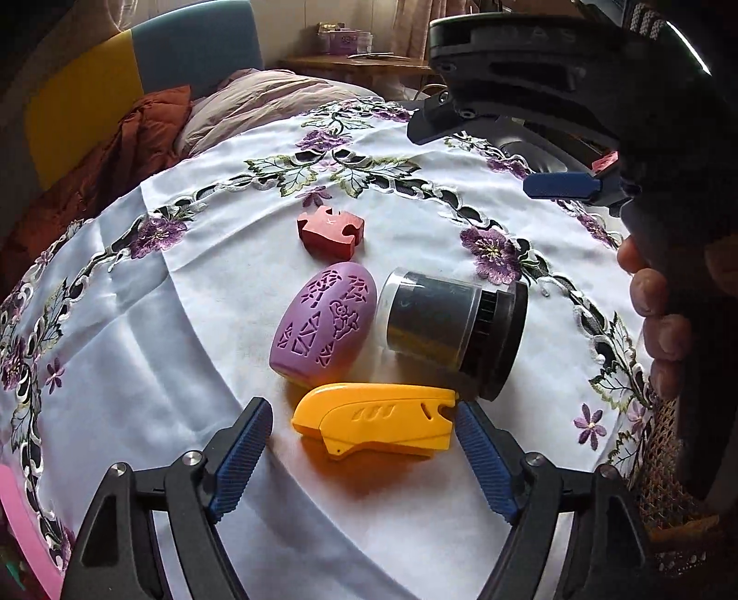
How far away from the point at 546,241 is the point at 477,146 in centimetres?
19.8

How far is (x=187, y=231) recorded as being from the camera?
0.194m

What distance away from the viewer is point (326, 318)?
0.130 meters

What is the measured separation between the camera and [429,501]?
0.108m

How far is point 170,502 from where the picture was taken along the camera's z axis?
0.050m

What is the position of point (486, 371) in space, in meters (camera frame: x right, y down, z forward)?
(0.052, 0.021, 0.109)

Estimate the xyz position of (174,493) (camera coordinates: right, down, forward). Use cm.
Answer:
(-5.1, 4.6, 5.4)

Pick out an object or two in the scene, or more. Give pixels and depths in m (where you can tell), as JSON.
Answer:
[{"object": "yellow plastic casing", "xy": [378, 425], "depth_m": 0.105}, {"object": "purple carved egg", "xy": [323, 323], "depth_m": 0.128}, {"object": "woven basket", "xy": [664, 452]}, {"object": "black lid", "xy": [503, 342], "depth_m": 0.104}]

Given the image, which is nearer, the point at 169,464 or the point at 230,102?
the point at 169,464

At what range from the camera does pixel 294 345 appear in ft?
0.408

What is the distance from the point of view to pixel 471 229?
0.682ft

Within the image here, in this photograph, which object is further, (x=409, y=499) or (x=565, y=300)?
(x=565, y=300)

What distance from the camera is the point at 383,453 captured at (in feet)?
0.396

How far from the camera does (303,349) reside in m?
0.123

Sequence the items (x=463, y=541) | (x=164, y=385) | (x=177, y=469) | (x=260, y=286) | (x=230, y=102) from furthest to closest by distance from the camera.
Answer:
(x=230, y=102), (x=260, y=286), (x=164, y=385), (x=463, y=541), (x=177, y=469)

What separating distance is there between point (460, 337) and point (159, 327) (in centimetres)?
17.3

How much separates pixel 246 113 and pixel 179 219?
12.86 inches

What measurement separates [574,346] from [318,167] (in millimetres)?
271
